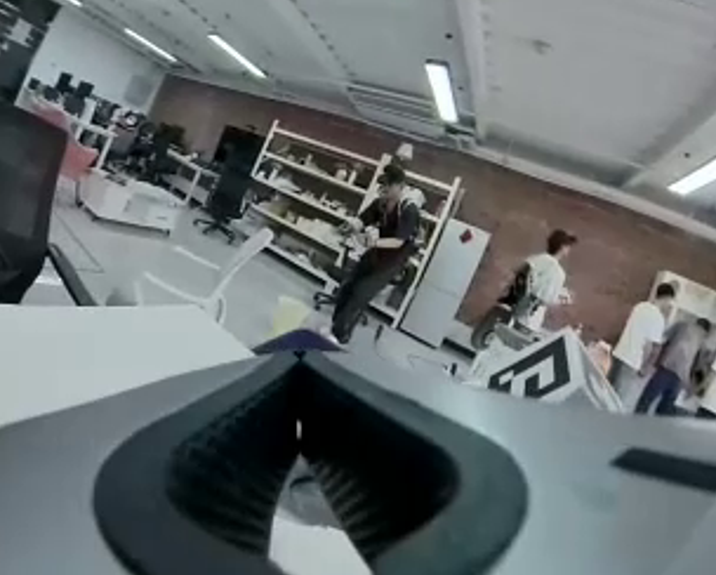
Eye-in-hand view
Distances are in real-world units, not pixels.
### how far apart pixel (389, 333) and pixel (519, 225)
approx. 2.11 meters

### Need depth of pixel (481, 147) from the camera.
approx. 4.33 meters

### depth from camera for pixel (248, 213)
approx. 4.98 meters

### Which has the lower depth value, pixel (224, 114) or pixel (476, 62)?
pixel (476, 62)

